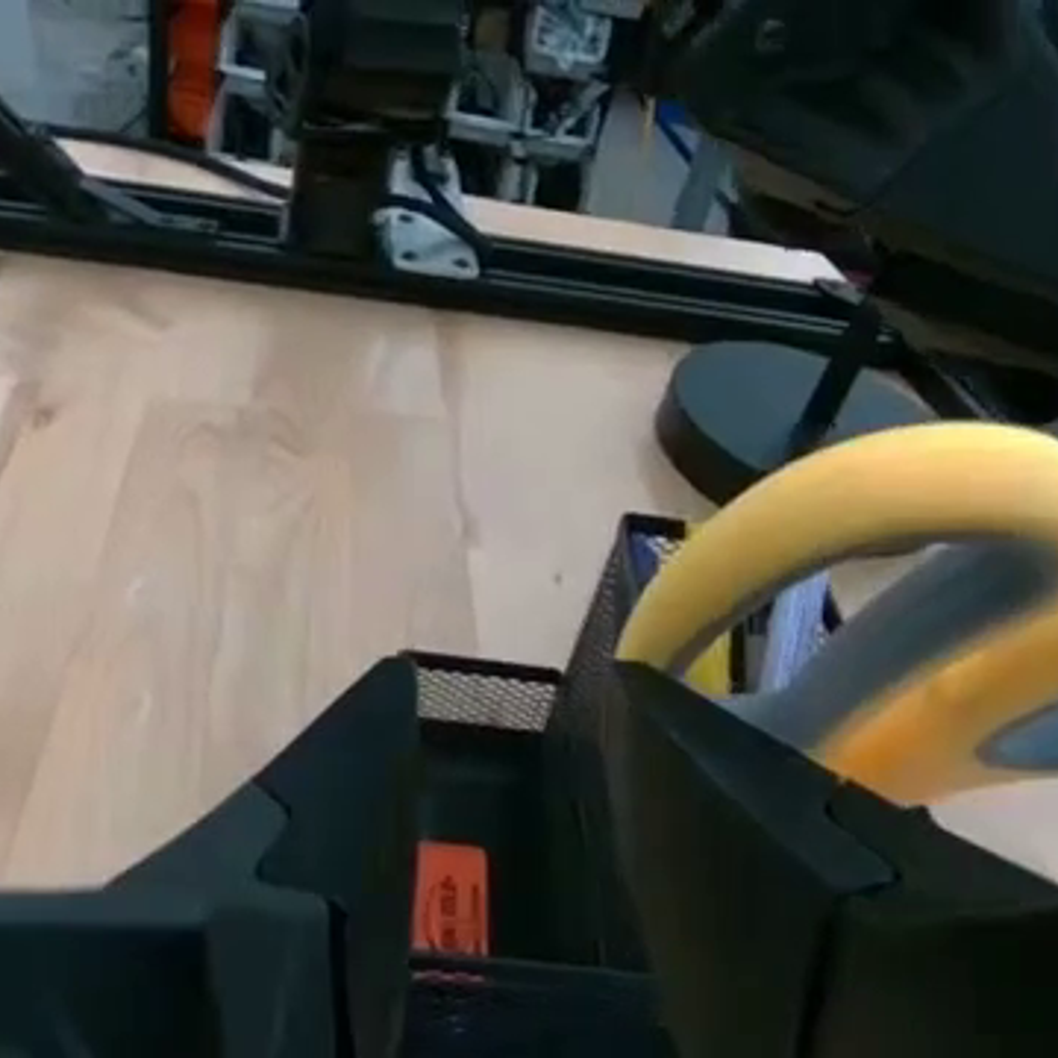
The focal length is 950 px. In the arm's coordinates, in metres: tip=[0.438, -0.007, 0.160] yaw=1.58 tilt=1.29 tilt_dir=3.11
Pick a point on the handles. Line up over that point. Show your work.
Handles: pixel (938, 601)
Spot straight below the gripper: below the picture
Offset right in the picture ≈ 0.038 m
Offset up in the picture ≈ -0.006 m, after correcting for the viewing angle (in raw pixels, the point is above the landing spot)
Picture right, in the arm's axes = (cos(yaw), sin(yaw)) = (cos(1.58), sin(1.58)) = (-0.009, 1.000)
Picture up, in the arm's axes = (-sin(yaw), cos(yaw)) = (-1.000, -0.009)
Move = offset right · picture right + offset up · picture up = 0.038 · (-0.009, 1.000) + (-0.006) · (-1.000, -0.009) = (0.006, 0.038) m
Goal = tip + move = (0.438, -0.007) + (0.006, 0.038) = (0.444, 0.031) m
Distance to move = √(0.006² + 0.038²) = 0.038 m
Lined up to begin with (within 0.02 m)? 0.038 ≥ 0.02, so no
